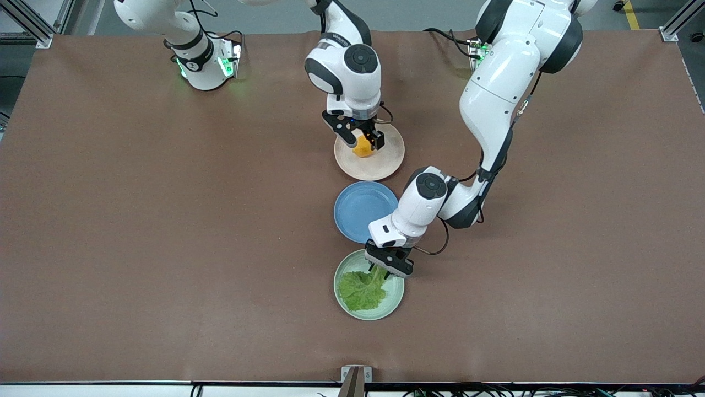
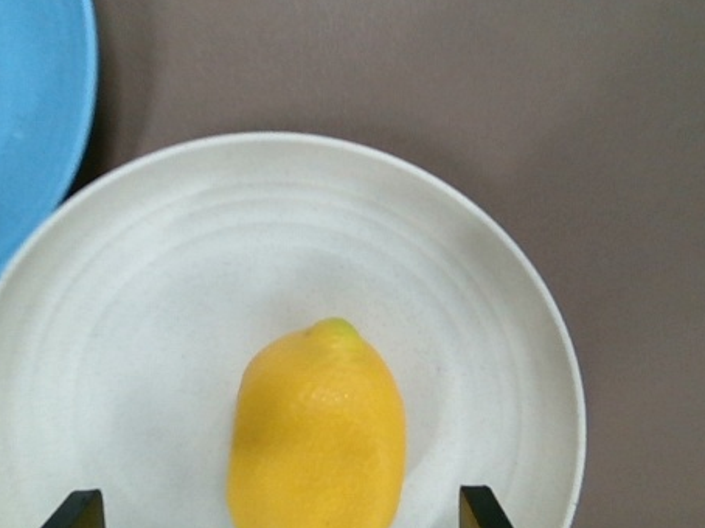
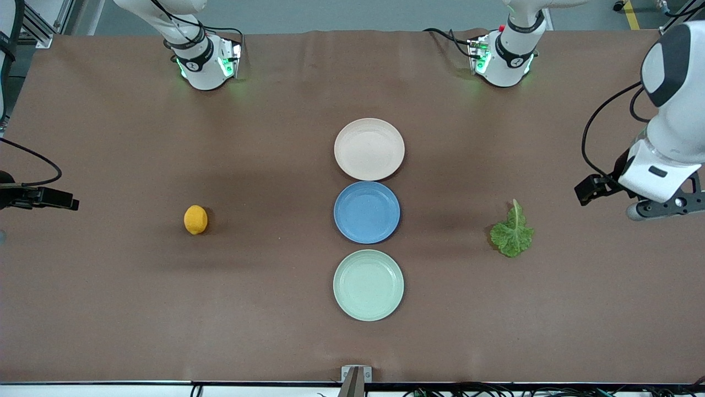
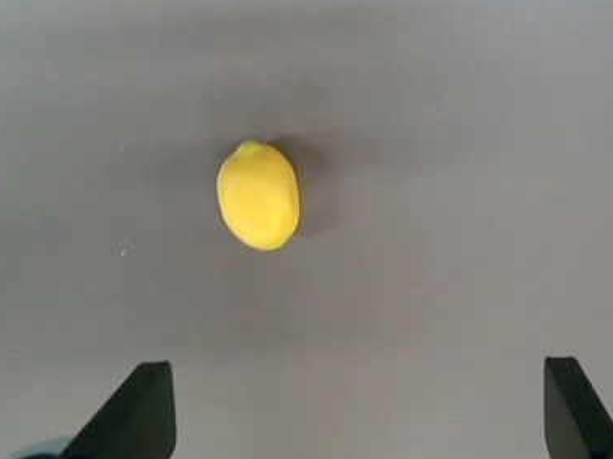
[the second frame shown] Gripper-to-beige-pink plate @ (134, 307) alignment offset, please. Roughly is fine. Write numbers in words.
Left six centimetres, up four centimetres.
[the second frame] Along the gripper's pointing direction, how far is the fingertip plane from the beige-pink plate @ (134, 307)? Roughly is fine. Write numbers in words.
Seven centimetres.
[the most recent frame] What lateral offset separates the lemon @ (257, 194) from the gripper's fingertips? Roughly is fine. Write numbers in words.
Left ten centimetres.
